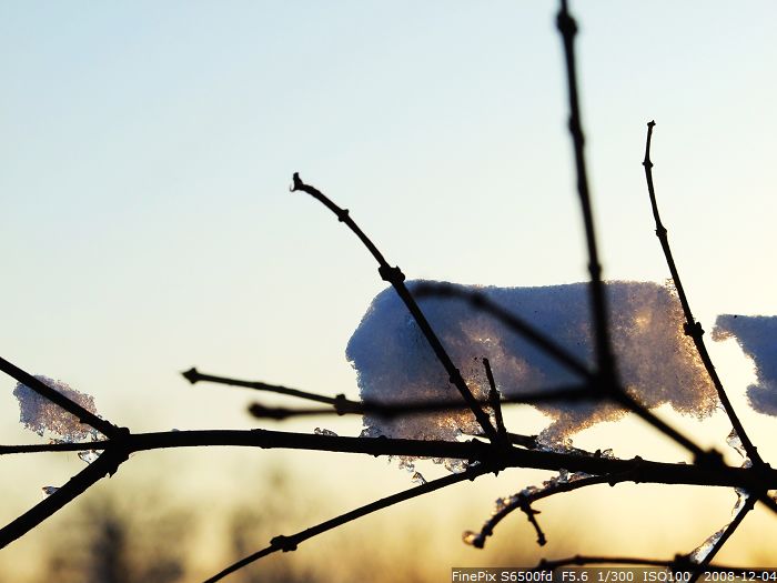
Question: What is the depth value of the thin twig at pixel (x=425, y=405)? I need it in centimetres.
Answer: 21.5 cm

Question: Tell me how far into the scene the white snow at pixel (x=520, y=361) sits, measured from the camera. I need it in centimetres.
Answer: 28.4 cm

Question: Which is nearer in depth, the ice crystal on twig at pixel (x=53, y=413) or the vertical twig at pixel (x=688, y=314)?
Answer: The vertical twig

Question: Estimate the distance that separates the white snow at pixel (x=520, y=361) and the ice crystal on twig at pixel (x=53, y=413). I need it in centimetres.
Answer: 10.4 cm

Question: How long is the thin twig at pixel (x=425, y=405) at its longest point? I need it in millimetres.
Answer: 57 mm

